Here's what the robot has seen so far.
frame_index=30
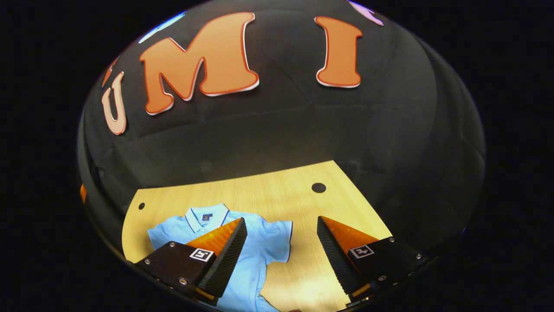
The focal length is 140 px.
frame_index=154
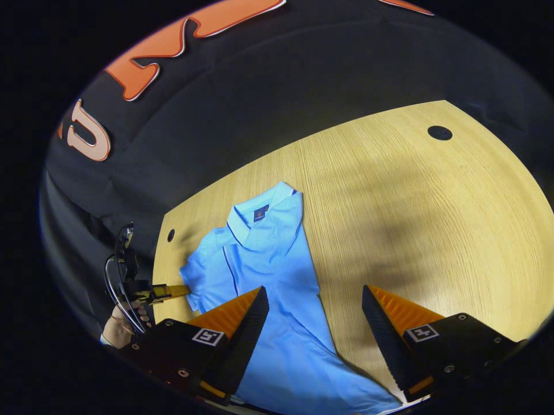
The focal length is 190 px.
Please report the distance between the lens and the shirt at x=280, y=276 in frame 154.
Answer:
275 millimeters
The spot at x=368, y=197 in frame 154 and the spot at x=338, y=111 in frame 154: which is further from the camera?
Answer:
The spot at x=338, y=111 in frame 154
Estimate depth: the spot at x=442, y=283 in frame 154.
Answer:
135 millimeters
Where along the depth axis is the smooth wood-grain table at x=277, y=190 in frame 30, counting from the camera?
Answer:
473 millimeters
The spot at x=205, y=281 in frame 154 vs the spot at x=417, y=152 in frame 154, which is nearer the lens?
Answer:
The spot at x=417, y=152 in frame 154
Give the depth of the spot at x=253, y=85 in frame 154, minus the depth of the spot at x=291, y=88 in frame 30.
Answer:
-55 millimeters
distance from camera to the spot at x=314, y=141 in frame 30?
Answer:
492 millimeters
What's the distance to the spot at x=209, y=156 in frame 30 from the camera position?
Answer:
480 millimeters
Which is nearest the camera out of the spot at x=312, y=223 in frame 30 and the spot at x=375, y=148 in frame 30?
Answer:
The spot at x=312, y=223 in frame 30
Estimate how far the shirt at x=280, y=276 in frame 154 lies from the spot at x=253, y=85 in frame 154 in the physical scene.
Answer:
404 millimeters
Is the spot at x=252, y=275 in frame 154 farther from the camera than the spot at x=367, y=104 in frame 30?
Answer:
No
